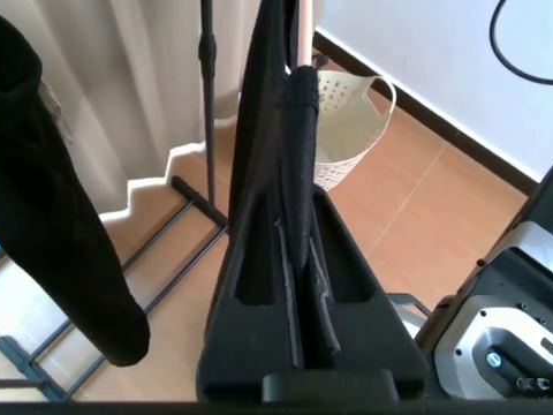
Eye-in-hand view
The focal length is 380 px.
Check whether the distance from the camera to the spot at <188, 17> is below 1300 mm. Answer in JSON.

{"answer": true}

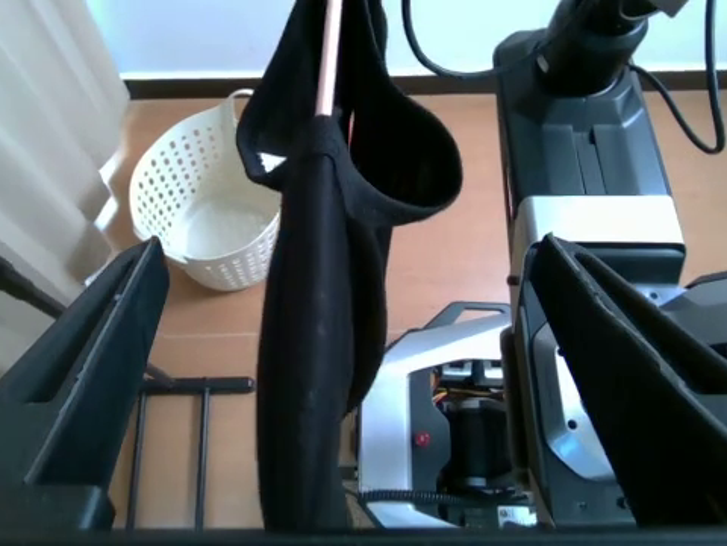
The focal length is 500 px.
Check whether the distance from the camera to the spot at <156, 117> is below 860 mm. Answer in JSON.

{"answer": false}

